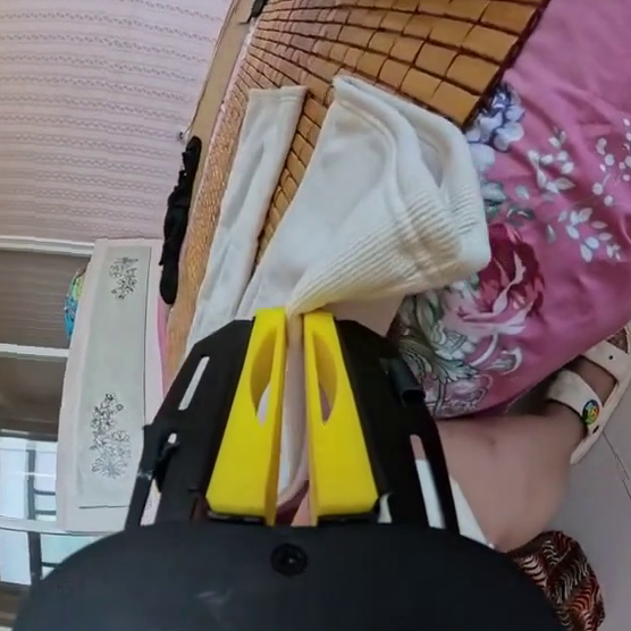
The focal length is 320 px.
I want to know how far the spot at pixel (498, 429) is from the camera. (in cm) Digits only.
20.1
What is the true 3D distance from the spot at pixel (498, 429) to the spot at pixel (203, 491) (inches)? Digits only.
8.5
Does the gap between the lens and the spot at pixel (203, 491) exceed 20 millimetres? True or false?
true
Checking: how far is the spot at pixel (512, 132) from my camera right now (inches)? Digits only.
5.0
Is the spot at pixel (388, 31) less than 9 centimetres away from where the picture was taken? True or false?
false
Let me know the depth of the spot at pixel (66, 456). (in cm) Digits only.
98.6
